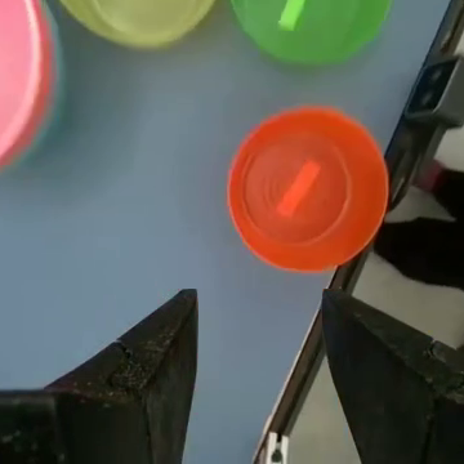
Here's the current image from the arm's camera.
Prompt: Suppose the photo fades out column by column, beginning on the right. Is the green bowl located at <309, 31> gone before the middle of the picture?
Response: Yes.

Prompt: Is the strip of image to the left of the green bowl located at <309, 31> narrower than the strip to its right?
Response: No.

